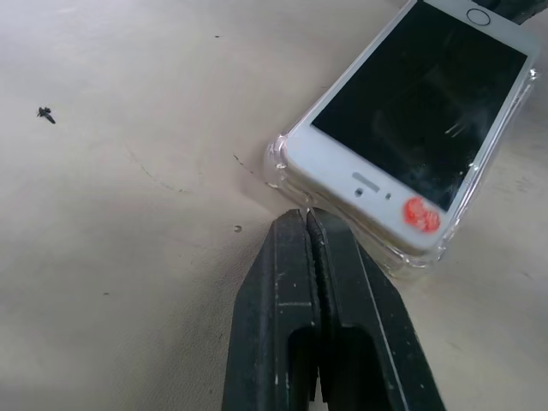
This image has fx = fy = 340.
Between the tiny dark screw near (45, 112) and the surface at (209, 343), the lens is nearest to the surface at (209, 343).
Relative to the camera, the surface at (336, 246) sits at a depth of 7 centimeters.
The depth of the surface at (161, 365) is 8 centimeters.
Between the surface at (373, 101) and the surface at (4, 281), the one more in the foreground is the surface at (4, 281).
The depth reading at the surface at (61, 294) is 8 centimeters.
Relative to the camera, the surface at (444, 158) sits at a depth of 11 centimeters.
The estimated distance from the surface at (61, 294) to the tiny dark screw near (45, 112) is 6 centimeters.
